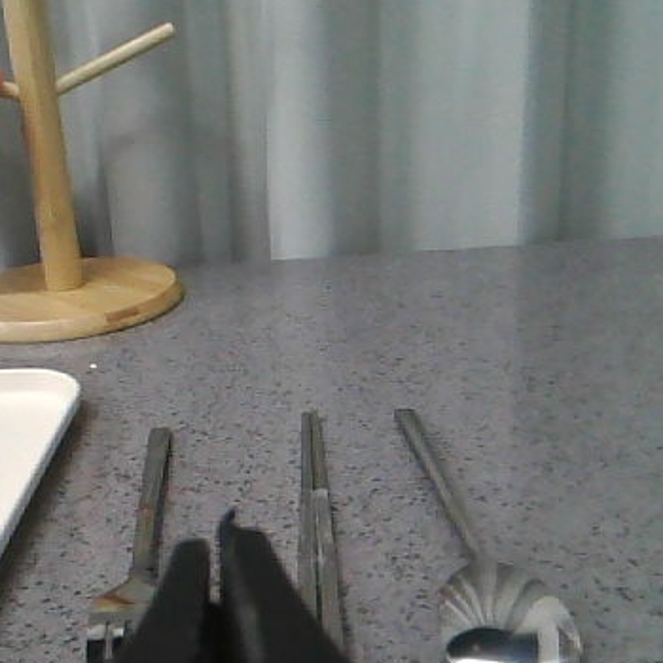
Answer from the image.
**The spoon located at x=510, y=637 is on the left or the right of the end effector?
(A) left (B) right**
B

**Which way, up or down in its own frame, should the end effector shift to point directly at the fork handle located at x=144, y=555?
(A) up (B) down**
B

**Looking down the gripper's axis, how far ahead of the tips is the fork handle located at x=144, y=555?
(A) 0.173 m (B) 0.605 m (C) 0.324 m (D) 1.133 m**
A

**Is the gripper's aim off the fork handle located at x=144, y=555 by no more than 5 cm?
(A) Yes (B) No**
B

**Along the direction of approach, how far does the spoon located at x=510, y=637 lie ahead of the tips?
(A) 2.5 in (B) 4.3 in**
B

